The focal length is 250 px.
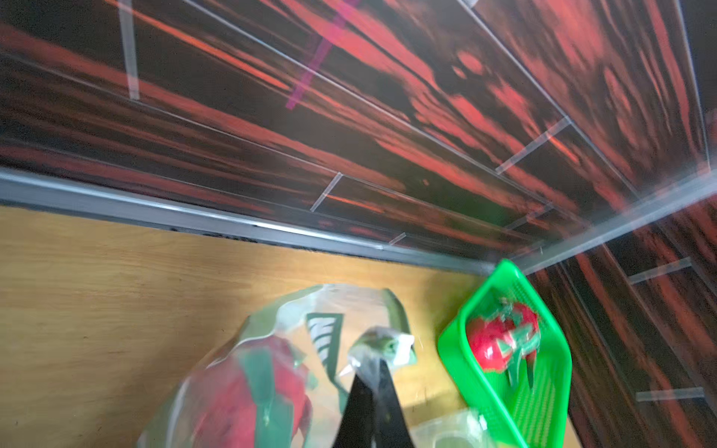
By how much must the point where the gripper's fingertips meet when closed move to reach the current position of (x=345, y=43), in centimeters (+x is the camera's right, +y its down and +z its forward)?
(-1.9, -20.0, 12.4)

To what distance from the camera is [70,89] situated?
0.696ft

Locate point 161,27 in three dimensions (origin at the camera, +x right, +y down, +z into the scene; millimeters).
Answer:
(-154, -140, 187)

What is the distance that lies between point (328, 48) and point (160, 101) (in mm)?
162

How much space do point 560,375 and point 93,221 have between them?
857 millimetres

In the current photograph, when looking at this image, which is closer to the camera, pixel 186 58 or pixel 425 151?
pixel 186 58

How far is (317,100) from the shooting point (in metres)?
0.257

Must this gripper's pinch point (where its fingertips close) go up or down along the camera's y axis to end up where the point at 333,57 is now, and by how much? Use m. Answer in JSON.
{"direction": "up", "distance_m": 0.194}

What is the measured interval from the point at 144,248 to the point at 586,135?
2.033 ft

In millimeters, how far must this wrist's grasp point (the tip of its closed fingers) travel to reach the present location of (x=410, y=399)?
400

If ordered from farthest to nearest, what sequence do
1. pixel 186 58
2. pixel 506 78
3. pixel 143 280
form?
pixel 143 280 > pixel 506 78 > pixel 186 58

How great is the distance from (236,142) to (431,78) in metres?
0.221

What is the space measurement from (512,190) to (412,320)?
11.77 inches

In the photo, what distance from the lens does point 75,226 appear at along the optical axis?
285mm

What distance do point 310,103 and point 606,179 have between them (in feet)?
1.831

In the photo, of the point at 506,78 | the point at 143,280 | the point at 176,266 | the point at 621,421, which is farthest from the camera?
the point at 621,421

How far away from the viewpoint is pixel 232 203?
0.373 m

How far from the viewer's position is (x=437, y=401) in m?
0.449

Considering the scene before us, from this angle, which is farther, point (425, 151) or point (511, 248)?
point (511, 248)

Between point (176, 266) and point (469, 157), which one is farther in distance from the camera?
point (469, 157)

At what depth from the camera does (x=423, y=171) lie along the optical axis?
14.92 inches

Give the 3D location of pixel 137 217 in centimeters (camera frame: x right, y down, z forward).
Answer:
(-29.7, -1.1, 32.3)

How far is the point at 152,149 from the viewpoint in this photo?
27.5 cm

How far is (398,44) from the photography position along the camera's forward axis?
227mm

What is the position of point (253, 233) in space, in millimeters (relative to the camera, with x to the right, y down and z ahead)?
(-181, 11, 400)

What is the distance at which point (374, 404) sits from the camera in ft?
0.236

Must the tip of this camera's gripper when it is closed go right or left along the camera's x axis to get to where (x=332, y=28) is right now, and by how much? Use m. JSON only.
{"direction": "left", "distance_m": 0.029}
